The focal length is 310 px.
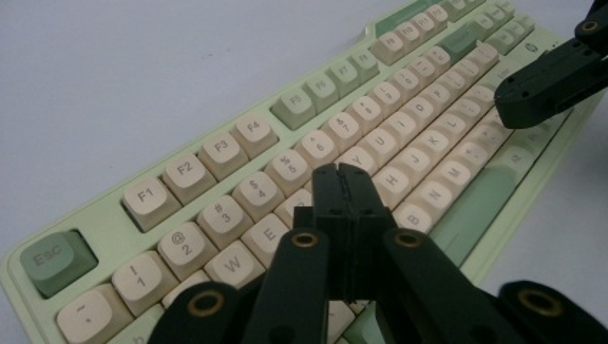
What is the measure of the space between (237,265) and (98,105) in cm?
15.9

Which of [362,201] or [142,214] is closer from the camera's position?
[362,201]

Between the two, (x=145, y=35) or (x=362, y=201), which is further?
(x=145, y=35)

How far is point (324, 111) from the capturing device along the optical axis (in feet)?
0.576

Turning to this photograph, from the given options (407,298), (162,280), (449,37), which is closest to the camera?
(407,298)

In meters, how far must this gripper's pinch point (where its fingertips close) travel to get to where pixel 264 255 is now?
0.039

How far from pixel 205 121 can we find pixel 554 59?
189 mm

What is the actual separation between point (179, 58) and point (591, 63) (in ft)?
0.796

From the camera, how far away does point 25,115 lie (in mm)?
195

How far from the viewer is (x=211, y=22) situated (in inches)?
10.38

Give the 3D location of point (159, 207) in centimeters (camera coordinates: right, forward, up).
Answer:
(-6.0, 12.8, -1.4)

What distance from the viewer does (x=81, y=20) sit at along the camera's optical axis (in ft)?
0.827

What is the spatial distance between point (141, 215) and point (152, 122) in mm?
94

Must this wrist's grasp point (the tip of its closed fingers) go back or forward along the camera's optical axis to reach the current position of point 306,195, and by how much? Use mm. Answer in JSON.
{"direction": "forward", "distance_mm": 28}

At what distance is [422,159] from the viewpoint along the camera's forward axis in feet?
0.521

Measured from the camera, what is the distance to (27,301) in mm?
112

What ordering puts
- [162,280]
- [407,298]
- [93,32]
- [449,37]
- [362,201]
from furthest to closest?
1. [93,32]
2. [449,37]
3. [162,280]
4. [362,201]
5. [407,298]

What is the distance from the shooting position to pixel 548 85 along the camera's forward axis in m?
0.135

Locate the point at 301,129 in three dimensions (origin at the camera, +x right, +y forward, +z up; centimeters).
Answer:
(-0.1, 16.6, 2.3)

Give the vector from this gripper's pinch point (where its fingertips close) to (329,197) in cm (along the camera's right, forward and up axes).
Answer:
(-0.3, -3.0, 0.1)

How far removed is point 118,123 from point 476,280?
8.57 inches

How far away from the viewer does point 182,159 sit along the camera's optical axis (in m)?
0.138

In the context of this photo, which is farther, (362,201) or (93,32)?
(93,32)

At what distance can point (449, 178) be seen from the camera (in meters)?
0.155

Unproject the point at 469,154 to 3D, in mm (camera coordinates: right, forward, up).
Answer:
(88, 164, 10)

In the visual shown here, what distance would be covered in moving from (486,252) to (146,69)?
0.797 ft

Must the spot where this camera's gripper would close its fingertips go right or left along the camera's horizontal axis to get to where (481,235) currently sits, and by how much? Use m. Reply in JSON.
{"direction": "right", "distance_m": 0.072}
